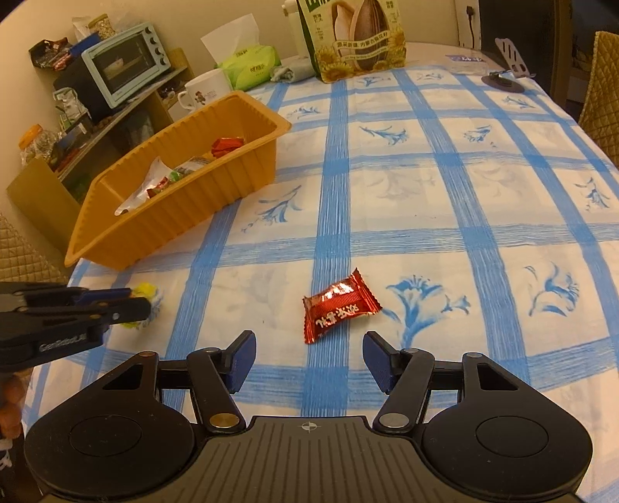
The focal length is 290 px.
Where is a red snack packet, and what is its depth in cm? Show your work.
Location: (349, 297)
Edge pixels: (304, 324), (368, 289)
Size in pixels = sqrt((368 - 304)^2 + (324 - 289)^2) = 73 px
True size: about 4.9 cm
Depth = focal length * true size / size in pixels = 290 * 4.9 / 73 = 19.5 cm
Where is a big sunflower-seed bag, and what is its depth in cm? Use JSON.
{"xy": [351, 37], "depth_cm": 39.8}
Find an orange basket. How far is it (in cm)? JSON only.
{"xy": [115, 242], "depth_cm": 24.6}
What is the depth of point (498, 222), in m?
0.206
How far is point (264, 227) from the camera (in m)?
0.265
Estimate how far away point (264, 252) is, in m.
0.247
